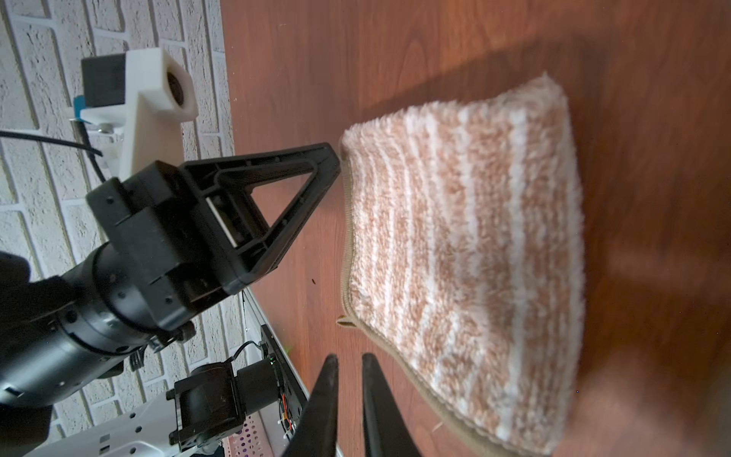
the cloth at x=463, y=265 lateral displacement from the fingertips: right: 0.04 m
Image vertical correction to aim the gripper at the cloth at x=463, y=265: up
forward gap from the fingertips along the gripper's pointing direction to the cloth at x=463, y=265: 0.03 m
